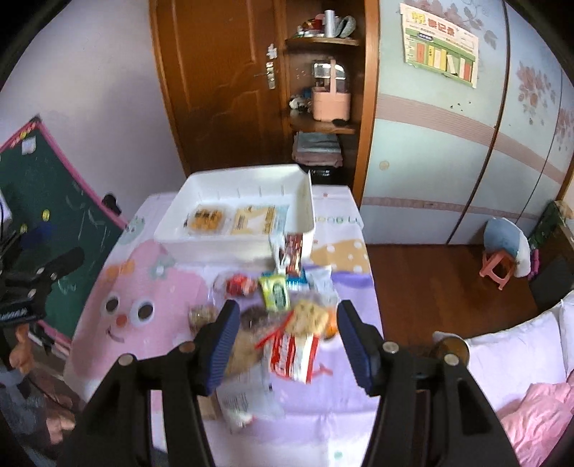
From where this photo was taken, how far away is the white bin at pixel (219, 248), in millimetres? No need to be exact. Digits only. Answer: 381
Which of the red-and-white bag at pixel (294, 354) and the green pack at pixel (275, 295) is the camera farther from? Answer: green pack
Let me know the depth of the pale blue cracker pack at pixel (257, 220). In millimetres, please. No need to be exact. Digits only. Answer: 473
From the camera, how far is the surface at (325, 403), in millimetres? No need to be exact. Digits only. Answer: 254
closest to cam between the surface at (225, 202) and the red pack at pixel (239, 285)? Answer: red pack at pixel (239, 285)
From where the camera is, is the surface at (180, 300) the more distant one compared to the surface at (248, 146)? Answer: No
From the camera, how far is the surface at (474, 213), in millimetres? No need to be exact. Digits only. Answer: 1028
